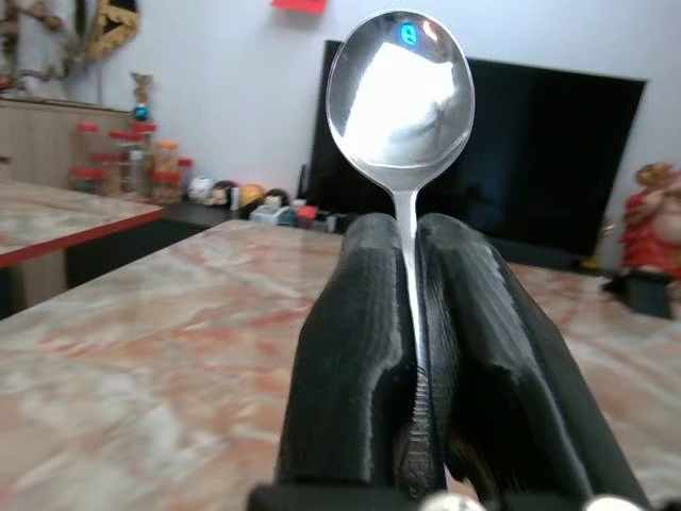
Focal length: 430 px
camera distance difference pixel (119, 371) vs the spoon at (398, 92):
8.7 inches
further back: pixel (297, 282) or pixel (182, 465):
Pixel (297, 282)
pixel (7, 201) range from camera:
32.0 inches
